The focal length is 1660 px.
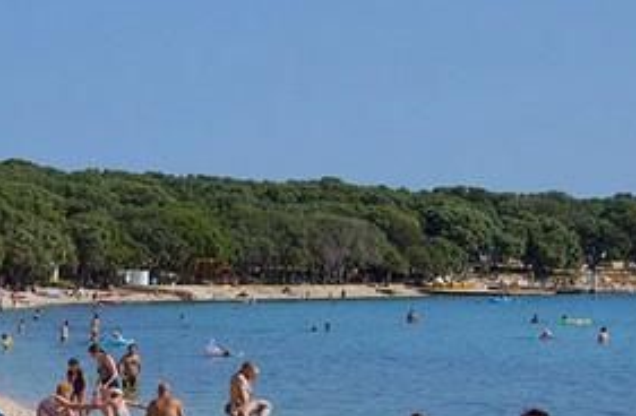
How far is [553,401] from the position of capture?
4776 centimetres

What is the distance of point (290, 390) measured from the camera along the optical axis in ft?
155

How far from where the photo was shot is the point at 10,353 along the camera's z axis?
59.4 m

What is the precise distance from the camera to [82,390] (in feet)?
93.5
